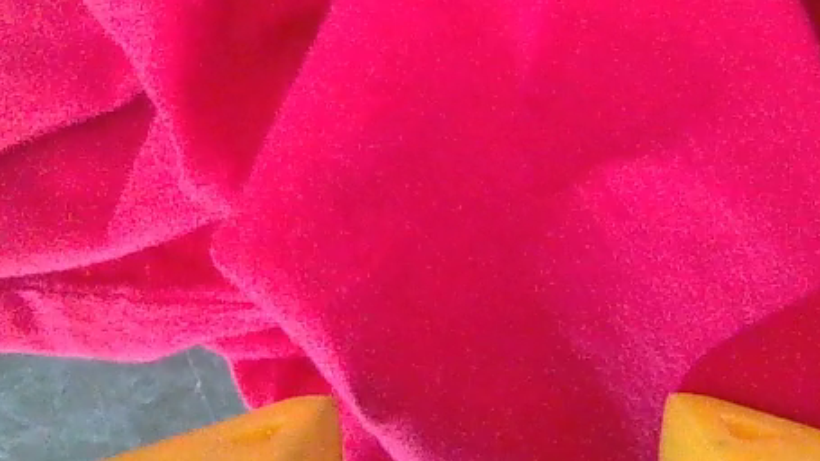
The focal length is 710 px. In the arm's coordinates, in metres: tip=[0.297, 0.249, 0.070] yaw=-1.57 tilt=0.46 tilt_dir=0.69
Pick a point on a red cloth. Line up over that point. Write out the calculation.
Red cloth: at (503, 89)
Spot straight below the gripper: (504, 422)
Offset right in the image ≈ -0.001 m
Offset up in the image ≈ 0.045 m
Image right, in the arm's axes = (cos(yaw), sin(yaw)) = (cos(-1.57), sin(-1.57)) = (0.001, -1.000)
Image up, in the arm's axes = (-sin(yaw), cos(yaw)) = (1.000, 0.001)
Move = offset right · image right + offset up · image up = -0.001 · (0.001, -1.000) + 0.045 · (1.000, 0.001) = (0.045, 0.001) m
New position = tip + move = (0.297, 0.249) + (0.045, 0.001) = (0.342, 0.250) m
Length of the move = √(0.045² + 0.001²) = 0.045 m
Already lined up (within 0.02 m)? 0.045 ≥ 0.02, so no
